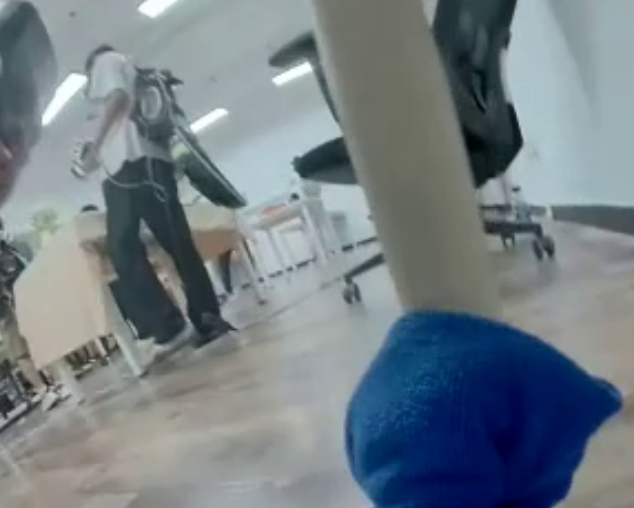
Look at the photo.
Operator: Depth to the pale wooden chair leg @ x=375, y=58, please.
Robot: Roughly 9.6 centimeters from the viewpoint.
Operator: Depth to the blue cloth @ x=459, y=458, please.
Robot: Roughly 6.6 centimeters from the viewpoint.
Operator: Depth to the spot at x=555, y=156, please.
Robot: Roughly 119.3 centimeters from the viewpoint.
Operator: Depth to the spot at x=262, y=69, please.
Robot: Roughly 541.6 centimeters from the viewpoint.
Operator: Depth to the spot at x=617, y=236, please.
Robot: Roughly 70.5 centimeters from the viewpoint.
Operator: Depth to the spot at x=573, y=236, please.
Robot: Roughly 90.0 centimeters from the viewpoint.
